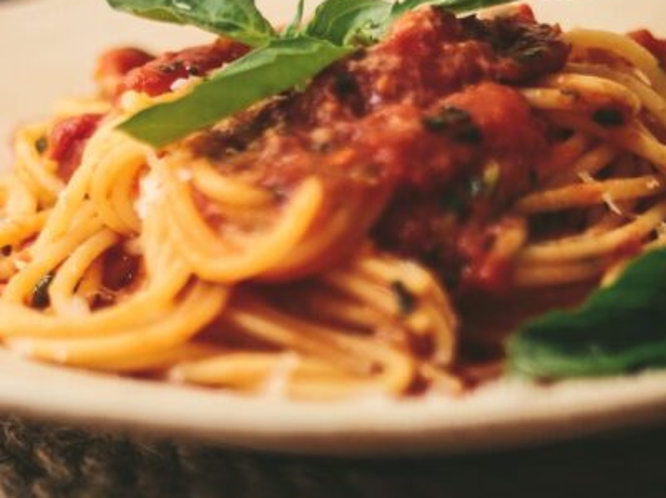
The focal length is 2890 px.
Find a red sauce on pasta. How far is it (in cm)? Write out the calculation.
Location: (404, 133)
Edge pixels: (125, 85), (550, 143)
Span in pixels = √((550 − 125)² + (143 − 85)²) = 429 px
Real span ≈ 7.5 cm
Depth = focal length × real span ÷ span in pixels = 2890 × 7.5 ÷ 429 = 50.5 cm
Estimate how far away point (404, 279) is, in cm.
49.4
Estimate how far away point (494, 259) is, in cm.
50.1
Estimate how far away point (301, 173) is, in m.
0.502
